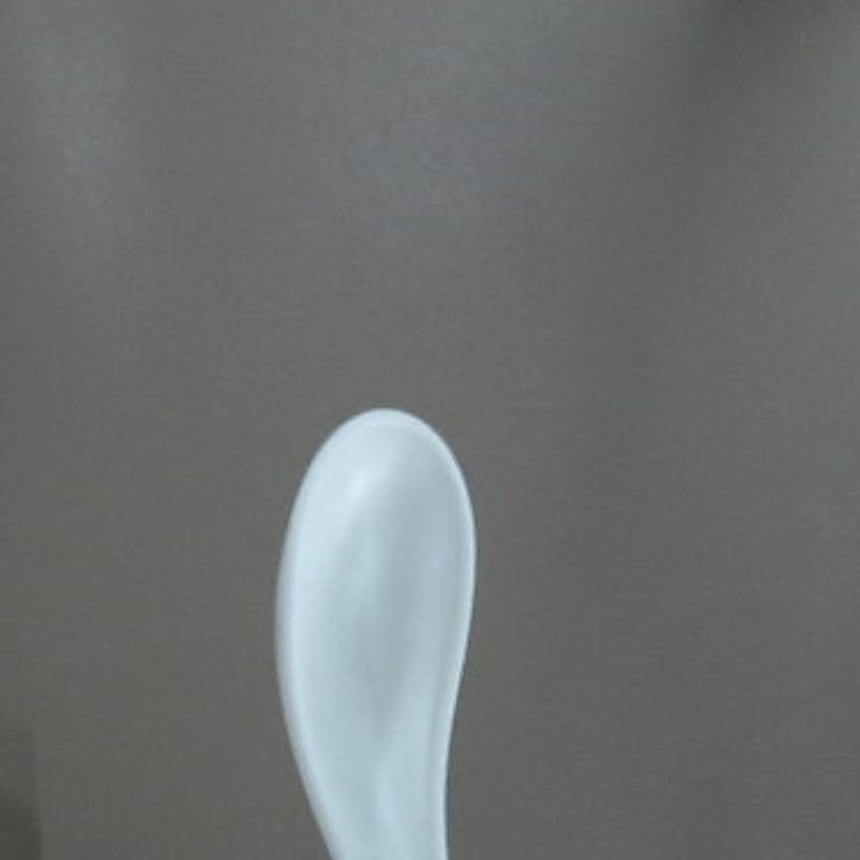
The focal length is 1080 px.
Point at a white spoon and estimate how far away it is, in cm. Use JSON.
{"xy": [381, 538], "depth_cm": 20.0}
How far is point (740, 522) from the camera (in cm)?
34.0
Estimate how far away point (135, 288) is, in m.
0.30
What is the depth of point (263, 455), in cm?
30.3
